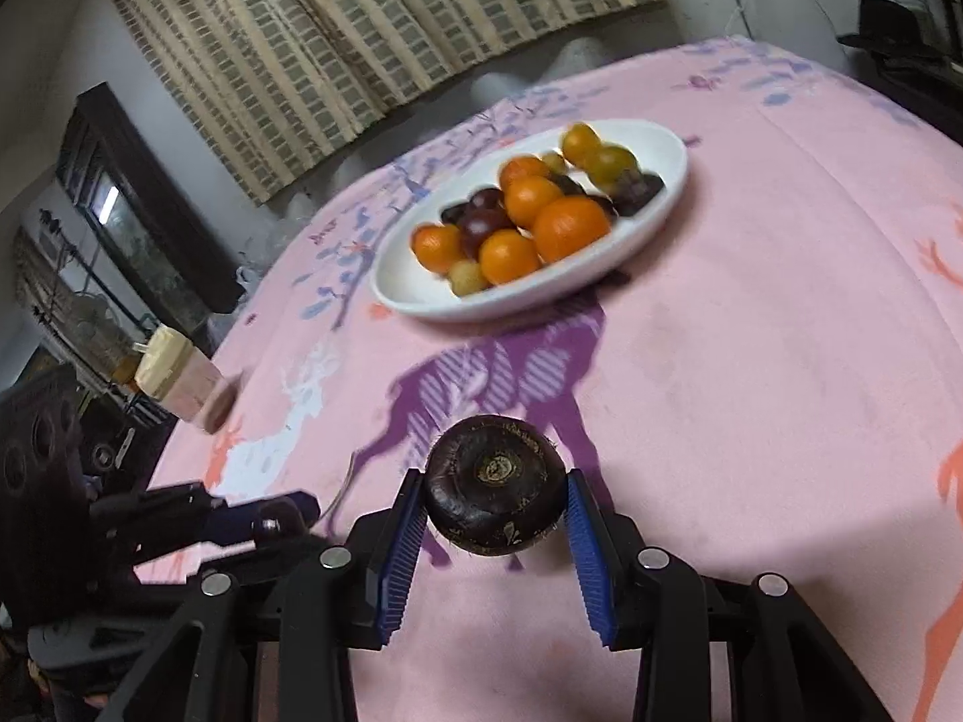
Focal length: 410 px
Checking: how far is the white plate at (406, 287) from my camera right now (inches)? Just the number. 12.1
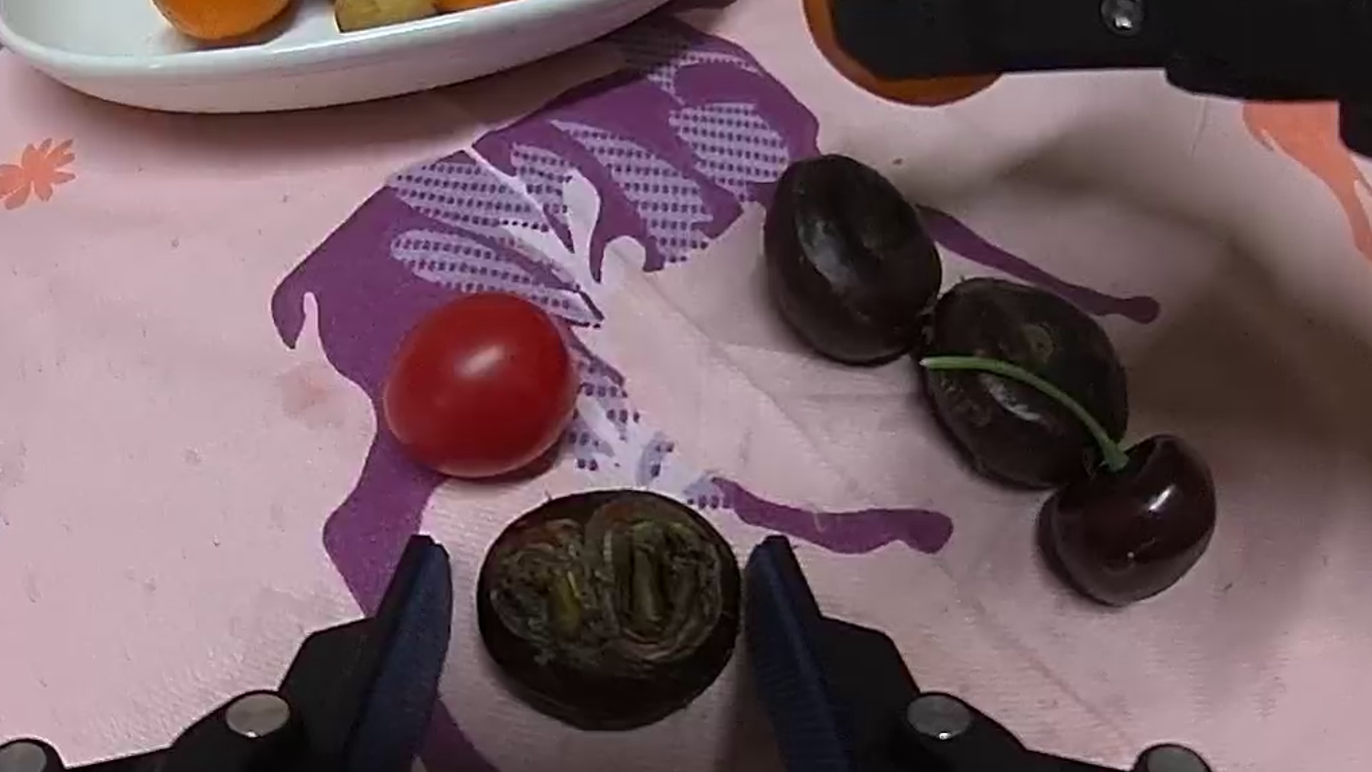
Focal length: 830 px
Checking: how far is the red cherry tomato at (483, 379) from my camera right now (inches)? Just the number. 4.8
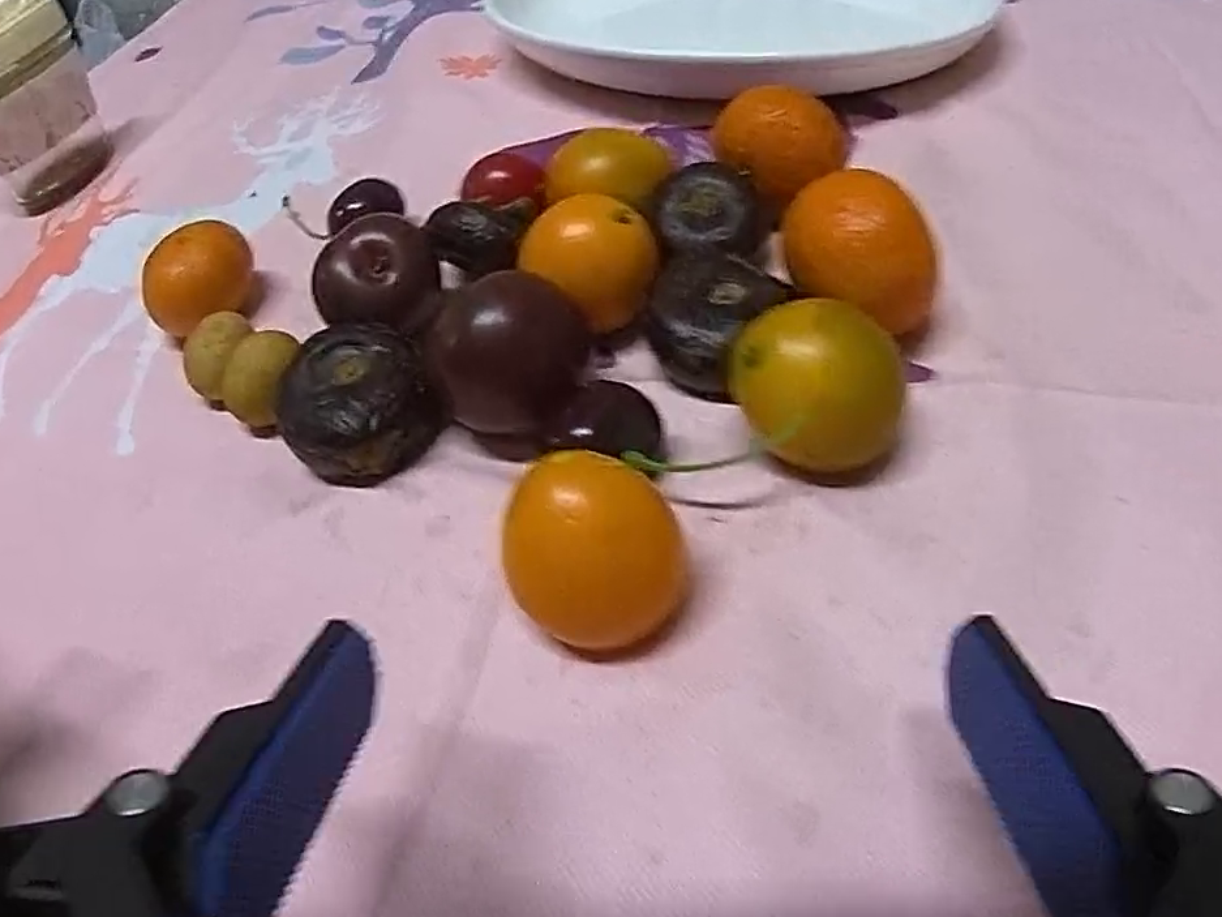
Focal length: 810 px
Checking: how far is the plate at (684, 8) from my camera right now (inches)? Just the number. 15.6
